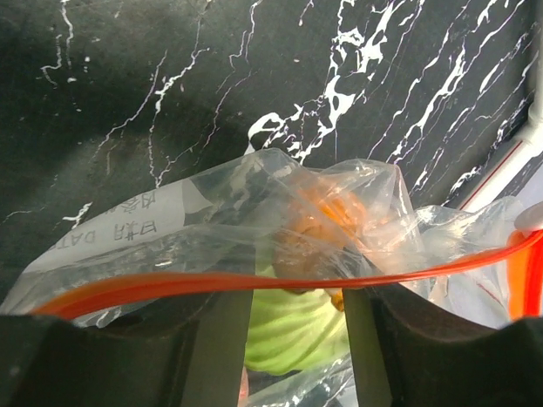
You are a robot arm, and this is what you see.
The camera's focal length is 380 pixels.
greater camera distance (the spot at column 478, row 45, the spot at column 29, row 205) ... spot at column 478, row 45
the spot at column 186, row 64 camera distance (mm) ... 159
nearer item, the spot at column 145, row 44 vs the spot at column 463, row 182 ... spot at column 145, row 44
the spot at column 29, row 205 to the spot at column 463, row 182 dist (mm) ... 402
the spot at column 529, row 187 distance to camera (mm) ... 612
